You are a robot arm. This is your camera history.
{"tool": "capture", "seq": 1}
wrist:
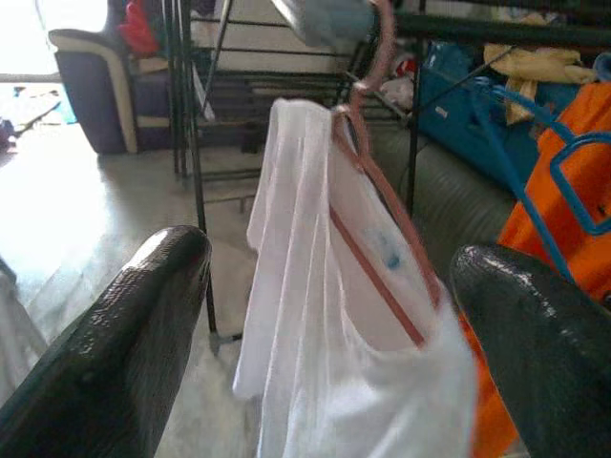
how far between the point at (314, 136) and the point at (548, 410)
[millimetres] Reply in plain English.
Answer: The distance from the point at (314, 136) to the point at (548, 410) is 290 millimeters.
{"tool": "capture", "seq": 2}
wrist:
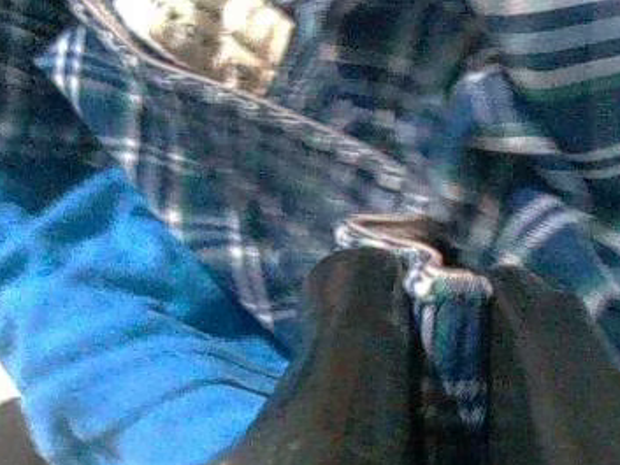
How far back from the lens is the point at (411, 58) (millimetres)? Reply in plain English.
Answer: From the viewpoint of this photo, the point at (411, 58) is 115 millimeters away.
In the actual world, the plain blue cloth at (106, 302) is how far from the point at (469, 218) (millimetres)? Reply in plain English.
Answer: Measured in 3D, the distance from the plain blue cloth at (106, 302) to the point at (469, 218) is 90 millimeters.
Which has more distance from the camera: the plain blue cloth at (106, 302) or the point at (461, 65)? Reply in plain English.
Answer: Between the point at (461, 65) and the plain blue cloth at (106, 302), the one lying at greater depth is the plain blue cloth at (106, 302).
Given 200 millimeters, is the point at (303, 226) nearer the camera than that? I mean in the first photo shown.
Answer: No
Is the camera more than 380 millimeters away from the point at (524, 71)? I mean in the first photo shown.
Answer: Yes
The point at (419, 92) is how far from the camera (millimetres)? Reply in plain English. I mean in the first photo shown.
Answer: Along the camera's viewing axis, the point at (419, 92) is 957 millimeters out.
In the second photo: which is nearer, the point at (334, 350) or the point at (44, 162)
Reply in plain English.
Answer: When the point at (334, 350) and the point at (44, 162) are compared by distance to the camera, the closer is the point at (334, 350).
